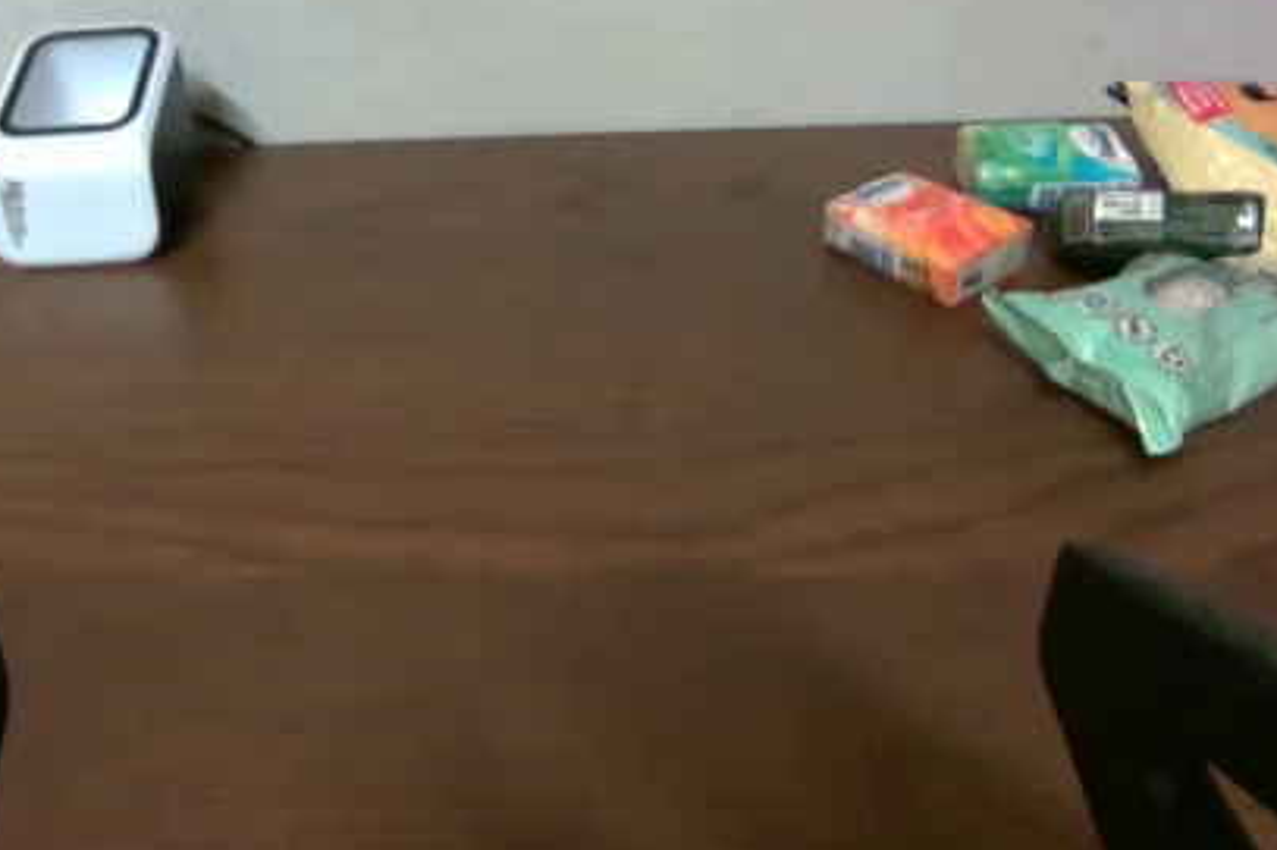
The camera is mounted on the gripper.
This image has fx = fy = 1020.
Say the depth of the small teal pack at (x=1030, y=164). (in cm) Somewhere near 47.3cm.
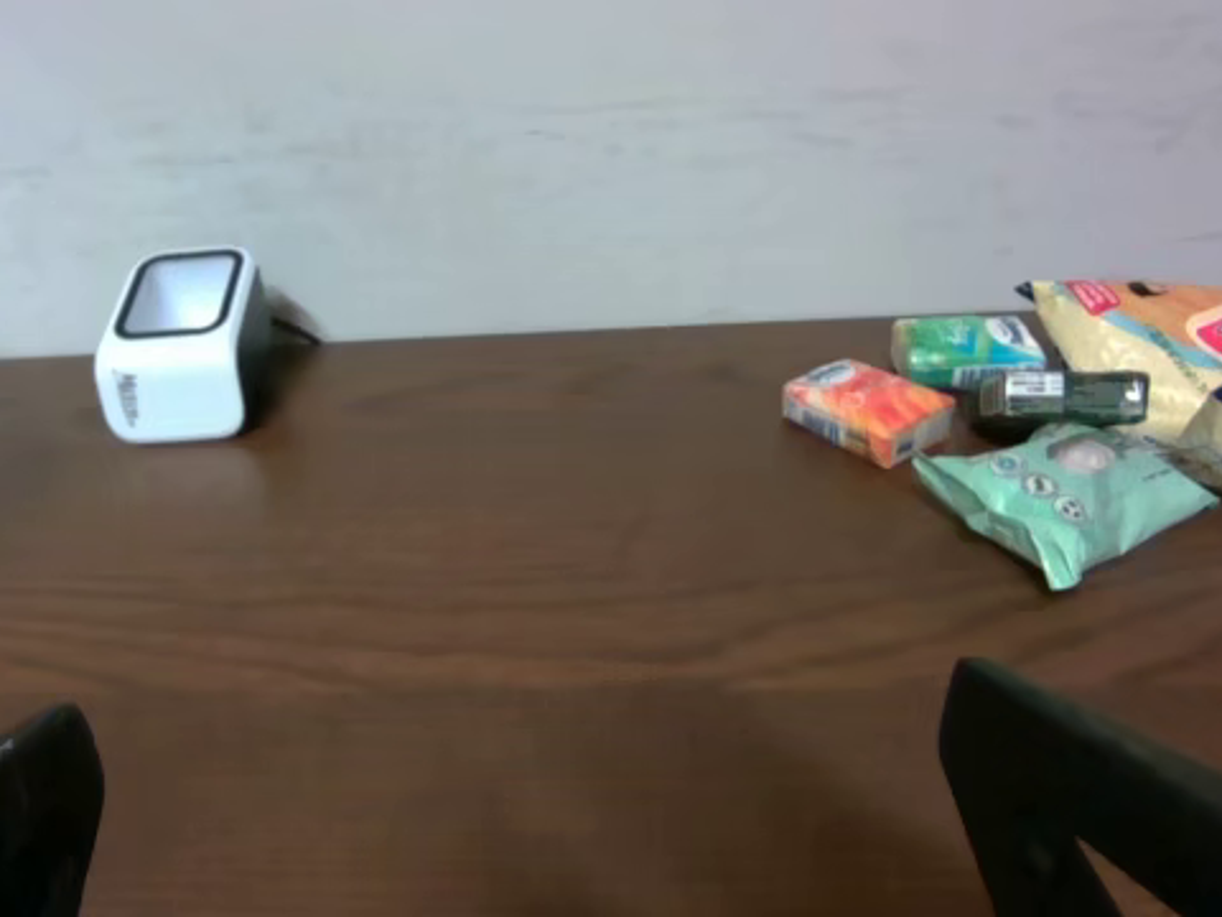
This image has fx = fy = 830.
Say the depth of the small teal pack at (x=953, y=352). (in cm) Somewhere near 46.9cm.
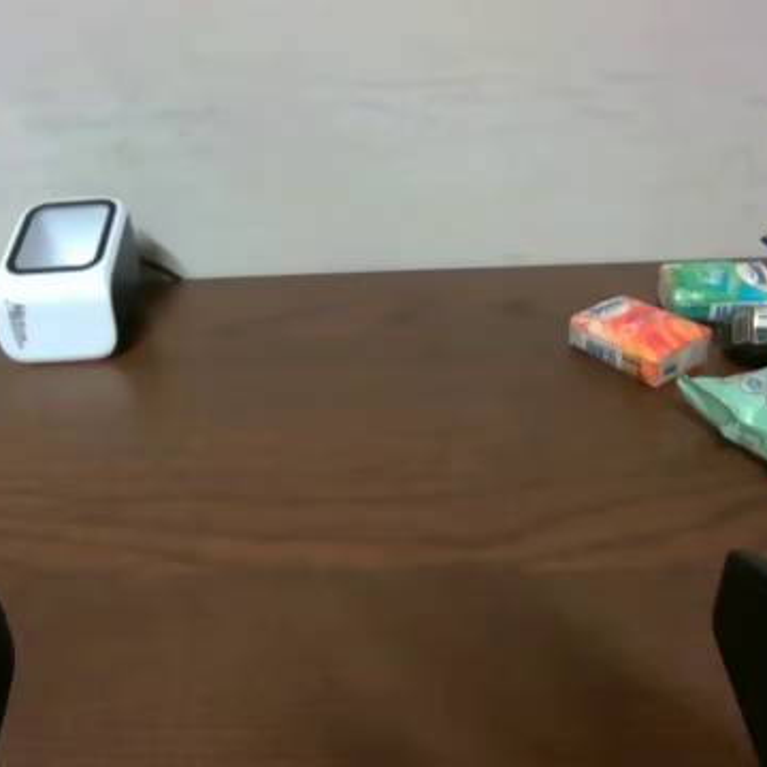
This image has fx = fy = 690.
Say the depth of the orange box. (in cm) Somewhere near 42.8cm.
